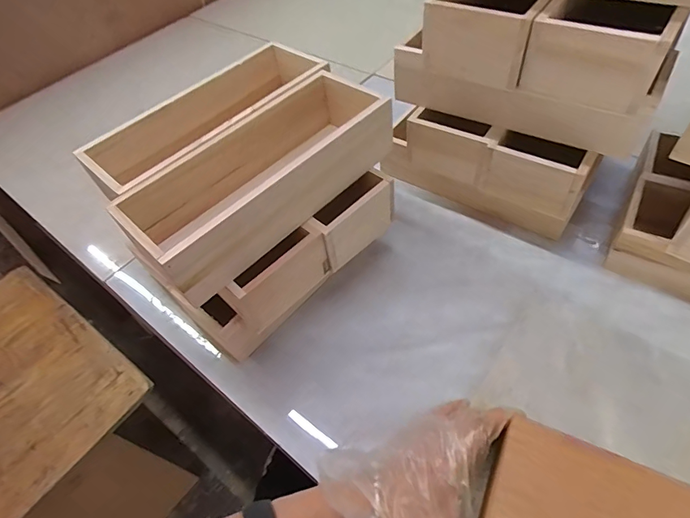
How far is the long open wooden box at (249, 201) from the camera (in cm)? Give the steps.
Edge pixels: (149, 261), (364, 89)
Actual size: about 27.1 cm
Size in pixels = sqrt((364 - 149)^2 + (261 - 89)^2) = 275 px
Focal length: about 420 px
Distance from the camera = focal length * actual size / size in pixels = 420 * 27.1 / 275 = 41.4 cm
